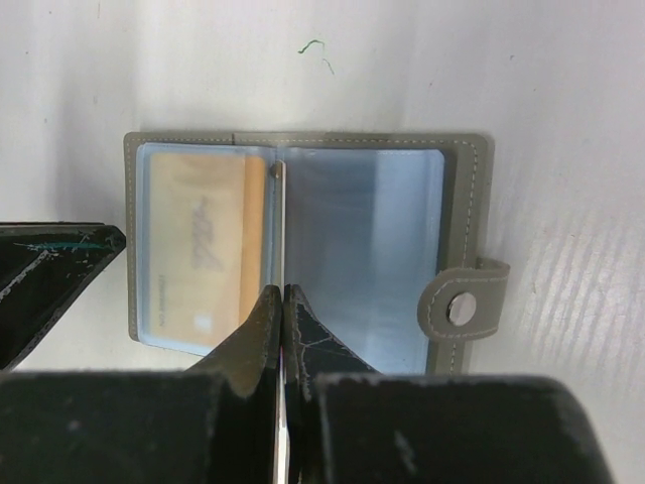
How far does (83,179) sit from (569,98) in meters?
0.228

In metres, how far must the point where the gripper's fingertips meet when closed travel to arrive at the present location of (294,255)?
0.037

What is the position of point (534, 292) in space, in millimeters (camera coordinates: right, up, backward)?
(71, -17, -153)

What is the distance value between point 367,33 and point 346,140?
0.040 meters

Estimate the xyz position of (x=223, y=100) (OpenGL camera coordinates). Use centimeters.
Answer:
(-4.4, 6.3, -19.1)

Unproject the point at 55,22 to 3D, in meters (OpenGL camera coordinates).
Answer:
(-0.146, 0.120, -0.226)

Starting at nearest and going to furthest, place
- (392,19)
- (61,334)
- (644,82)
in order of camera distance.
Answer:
1. (644,82)
2. (392,19)
3. (61,334)

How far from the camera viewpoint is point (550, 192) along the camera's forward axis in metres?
0.148

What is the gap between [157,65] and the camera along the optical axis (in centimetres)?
20.3

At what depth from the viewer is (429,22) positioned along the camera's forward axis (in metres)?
0.155

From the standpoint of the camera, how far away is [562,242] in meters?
0.148

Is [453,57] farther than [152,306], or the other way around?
[152,306]

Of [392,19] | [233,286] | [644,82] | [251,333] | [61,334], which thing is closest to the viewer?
[251,333]

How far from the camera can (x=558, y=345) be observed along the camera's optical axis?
0.498 feet

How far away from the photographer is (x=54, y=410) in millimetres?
30

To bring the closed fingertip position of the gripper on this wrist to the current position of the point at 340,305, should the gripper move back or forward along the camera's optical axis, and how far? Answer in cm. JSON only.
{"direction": "forward", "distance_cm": 3.1}

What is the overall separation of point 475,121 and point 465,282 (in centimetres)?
5.5

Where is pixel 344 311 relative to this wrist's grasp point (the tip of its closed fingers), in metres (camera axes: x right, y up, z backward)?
(0.022, -0.011, -0.031)

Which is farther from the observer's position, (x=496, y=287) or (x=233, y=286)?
(x=233, y=286)

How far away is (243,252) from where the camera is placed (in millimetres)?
183

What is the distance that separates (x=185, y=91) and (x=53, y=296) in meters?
0.111

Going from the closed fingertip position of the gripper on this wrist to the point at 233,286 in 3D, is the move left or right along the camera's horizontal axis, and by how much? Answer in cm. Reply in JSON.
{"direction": "left", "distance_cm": 2.5}

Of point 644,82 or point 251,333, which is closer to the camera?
point 251,333

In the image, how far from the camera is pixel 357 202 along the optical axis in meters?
0.172

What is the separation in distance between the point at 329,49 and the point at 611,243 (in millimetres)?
119

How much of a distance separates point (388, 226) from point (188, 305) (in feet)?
0.320

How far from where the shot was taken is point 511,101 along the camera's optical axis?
0.149 metres
